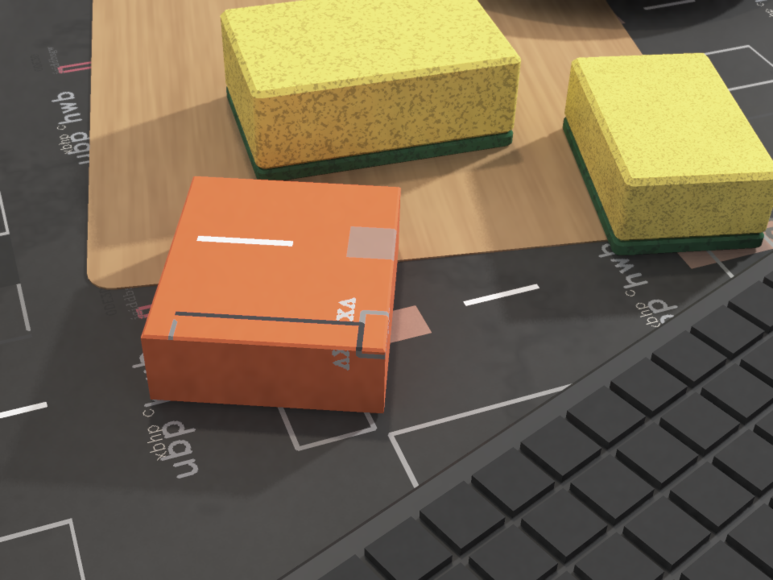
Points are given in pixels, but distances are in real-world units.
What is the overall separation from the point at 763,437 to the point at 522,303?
3.79 inches

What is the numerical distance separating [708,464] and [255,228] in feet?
0.523

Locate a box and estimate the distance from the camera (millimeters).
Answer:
(276, 296), 357 millimeters

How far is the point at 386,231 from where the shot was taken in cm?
38.2

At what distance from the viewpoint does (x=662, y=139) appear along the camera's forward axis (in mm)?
416

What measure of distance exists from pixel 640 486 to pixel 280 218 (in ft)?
0.480

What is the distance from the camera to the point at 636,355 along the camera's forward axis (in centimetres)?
36.1

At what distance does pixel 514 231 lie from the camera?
428 millimetres

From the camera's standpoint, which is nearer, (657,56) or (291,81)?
(291,81)

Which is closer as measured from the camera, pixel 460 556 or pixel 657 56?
pixel 460 556

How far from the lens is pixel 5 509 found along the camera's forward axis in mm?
329

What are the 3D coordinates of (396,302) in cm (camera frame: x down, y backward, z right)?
(0.4, -39.9, 0.3)

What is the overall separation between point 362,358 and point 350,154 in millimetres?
129

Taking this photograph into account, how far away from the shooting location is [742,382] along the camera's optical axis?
0.349 m

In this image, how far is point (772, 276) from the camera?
386mm

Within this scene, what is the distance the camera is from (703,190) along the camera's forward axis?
402 mm

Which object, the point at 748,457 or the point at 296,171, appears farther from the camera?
the point at 296,171

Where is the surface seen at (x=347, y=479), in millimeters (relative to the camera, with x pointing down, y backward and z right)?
(55, -339, -11)
